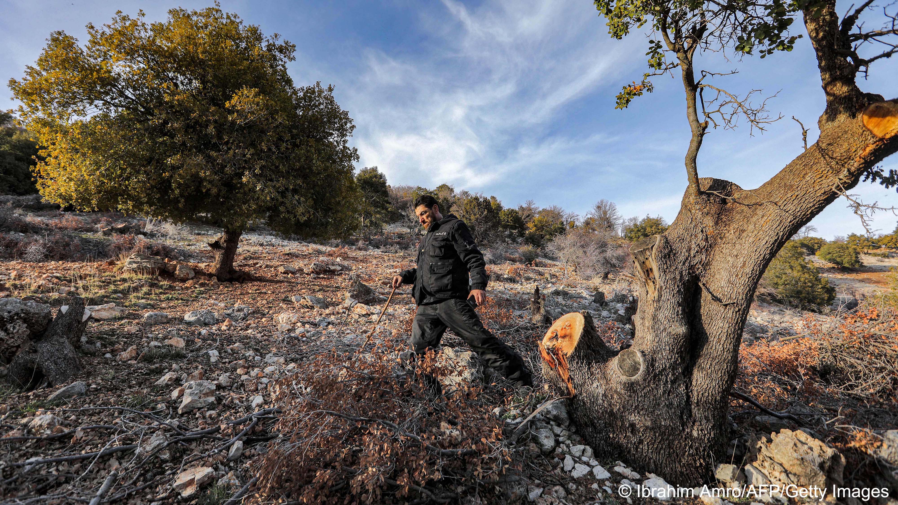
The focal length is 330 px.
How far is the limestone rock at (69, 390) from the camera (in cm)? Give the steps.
Opposite edges: (48, 397), (85, 388)
Real size ~ 31.8 cm
Size in the image = sqrt((85 - 48)**2 + (397 - 388)**2) = 38 px
Depth = focal length * real size / size in the image = 330 * 31.8 / 38 = 276.2 cm
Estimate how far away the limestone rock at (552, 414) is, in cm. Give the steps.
Opposite edges: (539, 415), (568, 415)
Real size ~ 24.2 cm
Size in the image = 568 - 539 = 29 px
Depth = focal length * real size / size in the image = 330 * 24.2 / 29 = 275.4 cm
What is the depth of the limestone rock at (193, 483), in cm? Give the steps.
Opposite edges: (179, 492), (211, 467)
Real size ~ 25.7 cm
Size in the image = sqrt((211 - 179)**2 + (492 - 467)**2) = 41 px
Depth = focal length * real size / size in the image = 330 * 25.7 / 41 = 206.9 cm
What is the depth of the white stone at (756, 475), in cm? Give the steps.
Opposite edges: (745, 465), (769, 484)
Real size ~ 19.3 cm
Size in the image = sqrt((769 - 745)**2 + (484 - 465)**2) = 31 px
Depth = focal length * real size / size in the image = 330 * 19.3 / 31 = 205.5 cm
